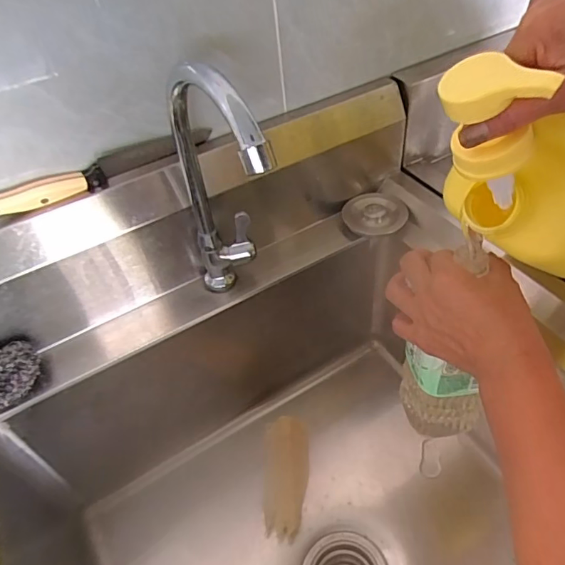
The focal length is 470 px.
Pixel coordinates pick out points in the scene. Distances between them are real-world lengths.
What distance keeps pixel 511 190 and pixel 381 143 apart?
1.067ft

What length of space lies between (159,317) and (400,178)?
1.220ft

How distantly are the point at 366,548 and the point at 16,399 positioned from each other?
1.475ft

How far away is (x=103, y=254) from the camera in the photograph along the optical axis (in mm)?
501

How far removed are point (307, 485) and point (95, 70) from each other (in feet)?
1.828

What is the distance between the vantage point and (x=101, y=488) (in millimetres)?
636

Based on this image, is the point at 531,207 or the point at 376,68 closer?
the point at 531,207

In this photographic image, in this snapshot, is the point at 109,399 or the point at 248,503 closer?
the point at 109,399

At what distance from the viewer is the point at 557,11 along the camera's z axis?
0.238 meters

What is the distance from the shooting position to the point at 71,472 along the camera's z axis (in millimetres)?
593

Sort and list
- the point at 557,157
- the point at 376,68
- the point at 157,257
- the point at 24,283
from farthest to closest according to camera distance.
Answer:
the point at 376,68
the point at 157,257
the point at 24,283
the point at 557,157

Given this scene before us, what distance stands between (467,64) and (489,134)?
42mm

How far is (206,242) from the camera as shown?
0.524 m

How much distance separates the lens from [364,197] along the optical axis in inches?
25.43

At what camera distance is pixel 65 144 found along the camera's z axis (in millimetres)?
464

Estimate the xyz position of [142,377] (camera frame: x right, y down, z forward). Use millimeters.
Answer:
(-165, 112, 566)

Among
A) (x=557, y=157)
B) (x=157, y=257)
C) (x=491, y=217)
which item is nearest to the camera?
(x=557, y=157)

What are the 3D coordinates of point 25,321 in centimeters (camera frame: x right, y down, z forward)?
(-26.7, 4.1, 50.5)

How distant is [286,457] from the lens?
66.2 centimetres

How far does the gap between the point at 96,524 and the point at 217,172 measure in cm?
49.3

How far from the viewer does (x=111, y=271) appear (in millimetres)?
518

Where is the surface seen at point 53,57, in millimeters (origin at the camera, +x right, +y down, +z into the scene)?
(-197, -194, 417)

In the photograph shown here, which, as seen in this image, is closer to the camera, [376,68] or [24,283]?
[24,283]
